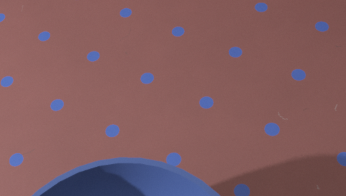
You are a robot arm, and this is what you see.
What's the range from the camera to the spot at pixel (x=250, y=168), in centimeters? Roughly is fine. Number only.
27
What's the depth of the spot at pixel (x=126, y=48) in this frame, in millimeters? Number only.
322
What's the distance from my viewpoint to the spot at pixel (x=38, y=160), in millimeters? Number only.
282
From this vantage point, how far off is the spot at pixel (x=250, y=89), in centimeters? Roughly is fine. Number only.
30
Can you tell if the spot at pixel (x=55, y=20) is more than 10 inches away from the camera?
Yes
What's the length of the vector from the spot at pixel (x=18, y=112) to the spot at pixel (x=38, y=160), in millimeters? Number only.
40
